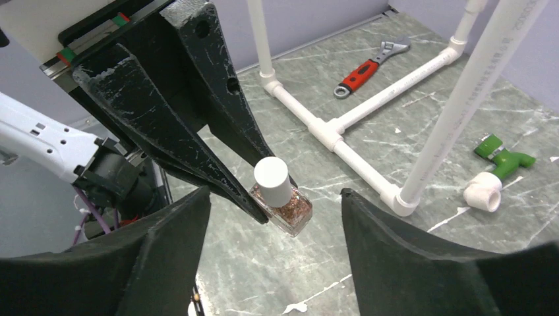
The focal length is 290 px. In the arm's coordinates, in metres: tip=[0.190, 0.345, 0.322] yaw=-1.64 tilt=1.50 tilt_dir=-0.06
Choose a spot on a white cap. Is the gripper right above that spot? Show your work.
White cap: pixel (270, 169)
Spot straight below the gripper: (307, 299)
Gap right in the picture ≈ 0.002 m
Gap up in the picture ≈ 0.002 m
Picture right, in the arm's axes = (cos(yaw), sin(yaw)) = (cos(-1.64), sin(-1.64)) = (-0.069, -0.998)
Picture up, in the arm's axes = (-sin(yaw), cos(yaw)) = (0.998, -0.069)
Move = gap right × picture right + gap up × picture up = 0.002 × (-0.069, -0.998) + 0.002 × (0.998, -0.069) = (0.002, -0.002) m
Goal = tip + move = (0.190, 0.345) + (0.002, -0.002) = (0.192, 0.343) m
Distance to move = √(0.002² + (-0.002)²) = 0.003 m
Lined up (within 0.02 m)? 0.003 < 0.02, so yes
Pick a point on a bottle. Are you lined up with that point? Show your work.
Bottle: pixel (286, 205)
Spot straight below the gripper: (307, 299)
Gap right in the picture ≈ 0.005 m (as if seen from straight overhead; perspective puts the point's pixel left of the landing spot)
Gap up in the picture ≈ 0.000 m
Picture right, in the arm's axes = (cos(yaw), sin(yaw)) = (cos(-1.64), sin(-1.64)) = (-0.069, -0.998)
Picture up, in the arm's axes = (-sin(yaw), cos(yaw)) = (0.998, -0.069)
Move = gap right × picture right + gap up × picture up = 0.005 × (-0.069, -0.998) + 0.000 × (0.998, -0.069) = (0.000, -0.005) m
Goal = tip + move = (0.190, 0.345) + (0.000, -0.005) = (0.190, 0.340) m
Distance to move = √(0.000² + (-0.005)²) = 0.005 m
Lined up (within 0.02 m)? 0.005 < 0.02, so yes
